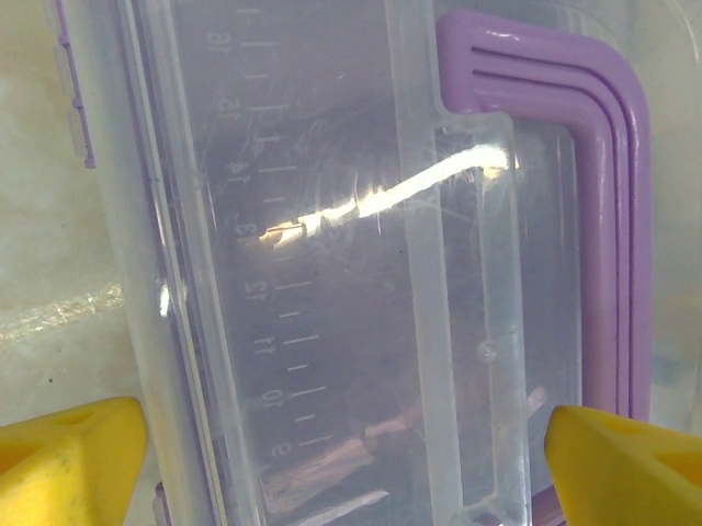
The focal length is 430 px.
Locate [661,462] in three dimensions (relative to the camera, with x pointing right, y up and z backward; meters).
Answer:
(0.051, -0.032, -0.069)

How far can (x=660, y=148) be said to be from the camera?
25.4cm

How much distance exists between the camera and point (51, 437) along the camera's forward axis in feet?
0.24

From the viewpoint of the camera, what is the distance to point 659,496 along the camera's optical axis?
2.46 inches

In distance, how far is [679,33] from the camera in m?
0.25

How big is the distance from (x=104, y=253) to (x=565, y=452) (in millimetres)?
179

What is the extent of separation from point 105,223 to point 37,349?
0.06 metres

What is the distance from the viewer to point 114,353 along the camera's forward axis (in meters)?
0.19

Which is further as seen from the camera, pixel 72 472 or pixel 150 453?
pixel 150 453

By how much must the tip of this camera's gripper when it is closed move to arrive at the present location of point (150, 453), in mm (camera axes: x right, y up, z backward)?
(-90, -52, -103)

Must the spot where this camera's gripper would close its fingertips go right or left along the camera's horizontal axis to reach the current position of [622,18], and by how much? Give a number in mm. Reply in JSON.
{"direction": "right", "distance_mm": 153}

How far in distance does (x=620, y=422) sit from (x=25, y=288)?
0.678 feet

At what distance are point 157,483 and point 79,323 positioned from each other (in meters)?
0.08

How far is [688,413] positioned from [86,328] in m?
0.37

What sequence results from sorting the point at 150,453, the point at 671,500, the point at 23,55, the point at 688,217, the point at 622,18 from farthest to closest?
the point at 688,217 → the point at 622,18 → the point at 150,453 → the point at 23,55 → the point at 671,500

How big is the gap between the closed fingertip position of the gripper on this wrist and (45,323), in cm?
15.2

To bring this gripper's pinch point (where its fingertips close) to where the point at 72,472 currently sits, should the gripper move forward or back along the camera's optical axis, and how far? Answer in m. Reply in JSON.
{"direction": "back", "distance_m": 0.023}

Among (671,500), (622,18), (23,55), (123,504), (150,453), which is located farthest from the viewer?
(622,18)

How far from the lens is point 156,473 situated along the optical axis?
0.20 metres

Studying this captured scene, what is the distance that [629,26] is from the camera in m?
0.24

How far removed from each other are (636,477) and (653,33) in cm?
27.3

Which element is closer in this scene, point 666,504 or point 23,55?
point 666,504

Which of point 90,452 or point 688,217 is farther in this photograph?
point 688,217

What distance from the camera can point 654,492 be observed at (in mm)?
64

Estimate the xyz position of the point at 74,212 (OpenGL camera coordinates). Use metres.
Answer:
(-0.111, 0.022, -0.176)

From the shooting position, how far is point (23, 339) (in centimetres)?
17.7

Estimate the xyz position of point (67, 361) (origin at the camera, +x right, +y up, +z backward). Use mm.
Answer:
(-118, -40, -183)
